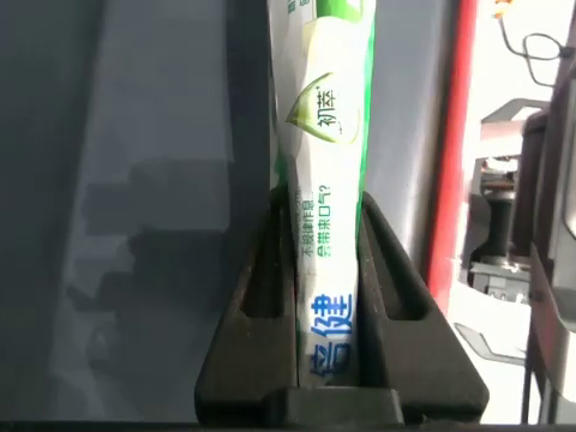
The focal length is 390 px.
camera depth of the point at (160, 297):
16.0 centimetres.
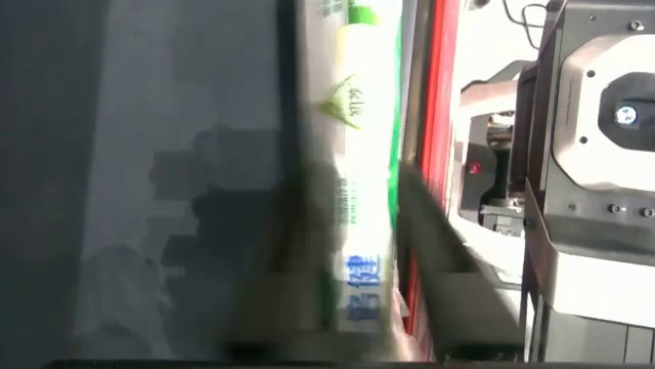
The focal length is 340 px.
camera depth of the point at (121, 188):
15.3 centimetres.
